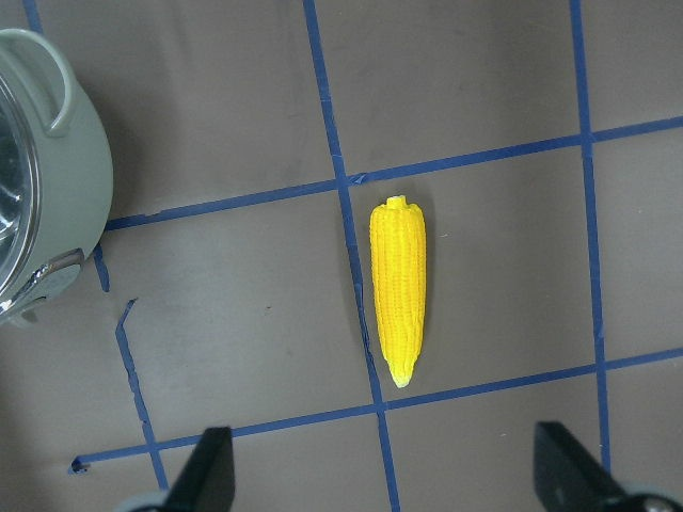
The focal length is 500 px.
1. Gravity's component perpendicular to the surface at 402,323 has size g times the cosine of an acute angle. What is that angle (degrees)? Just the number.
10
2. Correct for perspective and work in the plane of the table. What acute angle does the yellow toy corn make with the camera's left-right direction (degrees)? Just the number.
88
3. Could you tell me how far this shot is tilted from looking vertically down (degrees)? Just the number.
12
